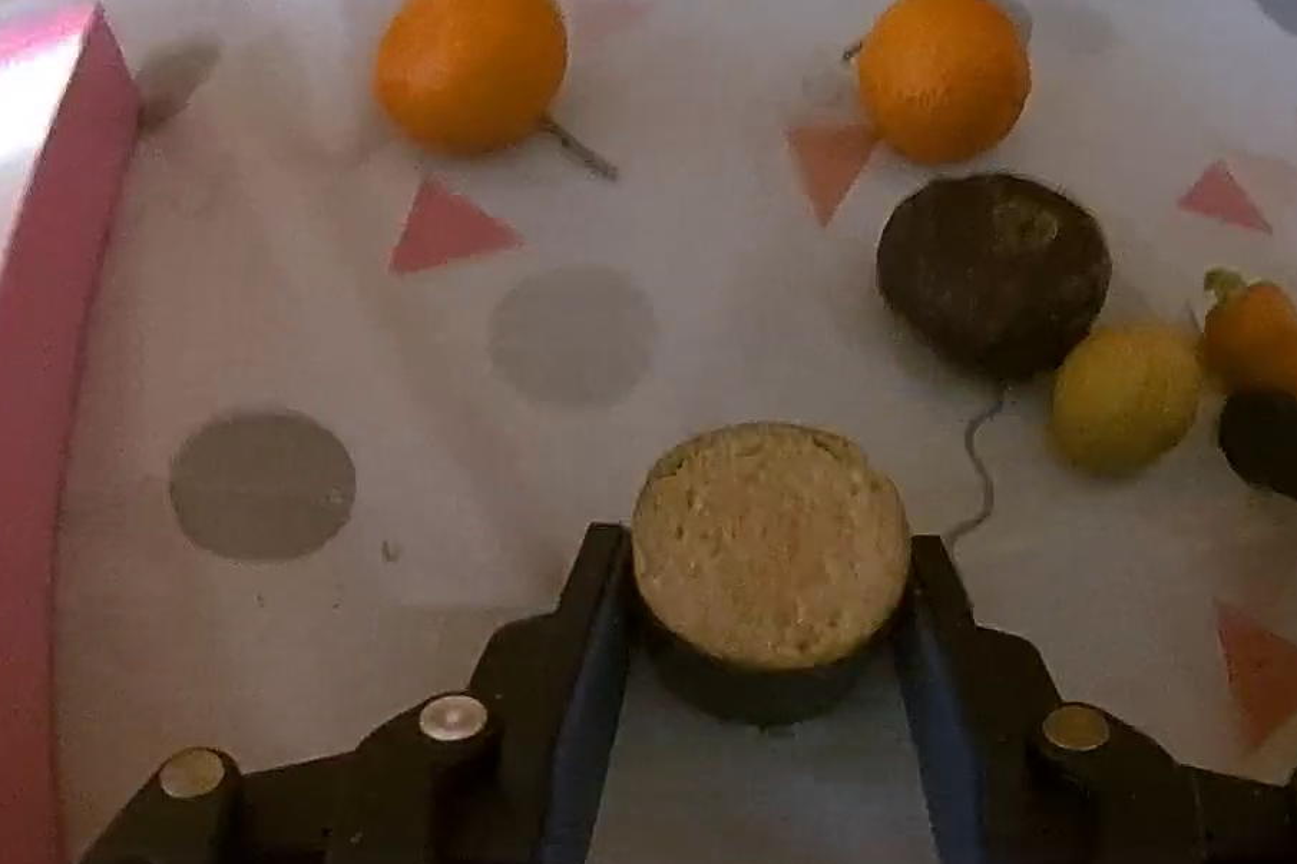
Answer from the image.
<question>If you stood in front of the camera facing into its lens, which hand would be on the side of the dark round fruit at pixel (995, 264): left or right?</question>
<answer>left</answer>
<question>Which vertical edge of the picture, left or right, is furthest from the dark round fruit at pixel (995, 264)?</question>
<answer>left</answer>
